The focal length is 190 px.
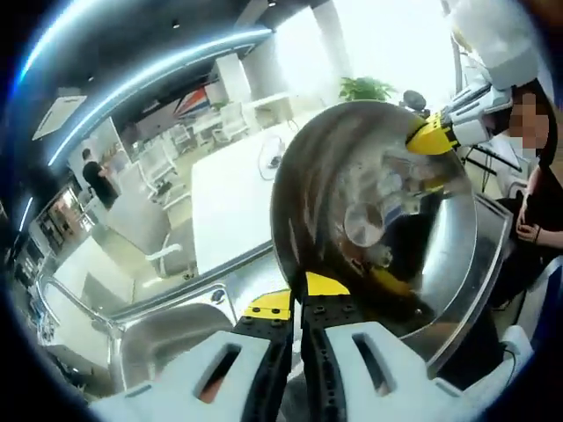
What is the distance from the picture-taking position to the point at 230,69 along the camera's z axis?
421.9 centimetres

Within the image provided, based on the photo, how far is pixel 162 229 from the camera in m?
1.07

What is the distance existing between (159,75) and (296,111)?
3410 mm

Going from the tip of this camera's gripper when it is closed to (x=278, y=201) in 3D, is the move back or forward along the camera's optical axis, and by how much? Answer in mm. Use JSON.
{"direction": "back", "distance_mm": 41}

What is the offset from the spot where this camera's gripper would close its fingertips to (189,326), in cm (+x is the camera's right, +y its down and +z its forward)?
(-21.2, 22.2, 17.2)

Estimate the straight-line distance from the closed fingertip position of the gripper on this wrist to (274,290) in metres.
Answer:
0.24

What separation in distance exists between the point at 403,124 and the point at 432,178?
4.8cm

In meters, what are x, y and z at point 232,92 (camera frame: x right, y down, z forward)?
(-1.592, -3.157, 4.550)

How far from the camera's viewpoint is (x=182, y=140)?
457.9 cm

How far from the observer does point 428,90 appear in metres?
1.67

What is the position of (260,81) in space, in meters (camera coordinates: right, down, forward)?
(-0.857, -3.834, 4.983)

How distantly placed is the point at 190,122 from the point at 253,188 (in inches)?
209.85

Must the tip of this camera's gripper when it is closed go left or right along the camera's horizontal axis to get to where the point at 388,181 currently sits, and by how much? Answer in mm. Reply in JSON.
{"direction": "right", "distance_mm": 75}

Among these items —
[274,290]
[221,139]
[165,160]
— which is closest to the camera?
[274,290]

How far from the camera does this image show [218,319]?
0.30m

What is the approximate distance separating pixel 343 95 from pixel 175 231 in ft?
5.05

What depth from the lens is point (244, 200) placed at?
682 mm

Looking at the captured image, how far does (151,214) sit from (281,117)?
12.061 ft

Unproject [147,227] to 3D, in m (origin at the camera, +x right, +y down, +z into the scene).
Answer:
(-0.909, 0.164, 0.947)

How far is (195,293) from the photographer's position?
0.36 m

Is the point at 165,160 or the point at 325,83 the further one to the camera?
the point at 325,83

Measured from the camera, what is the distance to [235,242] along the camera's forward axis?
0.52 m

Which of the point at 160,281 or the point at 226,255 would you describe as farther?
the point at 160,281

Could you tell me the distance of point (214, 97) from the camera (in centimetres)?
479.4

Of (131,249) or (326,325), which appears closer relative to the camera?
(326,325)

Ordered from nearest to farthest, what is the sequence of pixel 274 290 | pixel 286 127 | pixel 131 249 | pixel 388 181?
pixel 388 181 < pixel 274 290 < pixel 286 127 < pixel 131 249

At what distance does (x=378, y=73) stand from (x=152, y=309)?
11.607 feet
